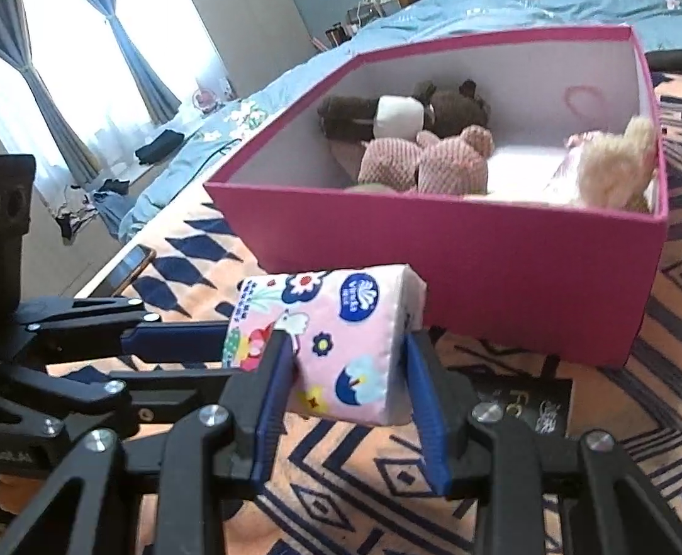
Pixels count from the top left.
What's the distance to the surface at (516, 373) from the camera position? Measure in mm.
Roughly 192 mm.
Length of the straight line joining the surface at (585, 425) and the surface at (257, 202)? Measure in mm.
Roughly 230 mm.
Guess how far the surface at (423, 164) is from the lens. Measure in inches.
Roughly 10.2 in.
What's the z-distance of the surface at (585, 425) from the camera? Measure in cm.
Roughly 15.5 cm.
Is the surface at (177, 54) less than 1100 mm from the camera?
No.
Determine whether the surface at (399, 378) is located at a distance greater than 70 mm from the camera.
Yes.
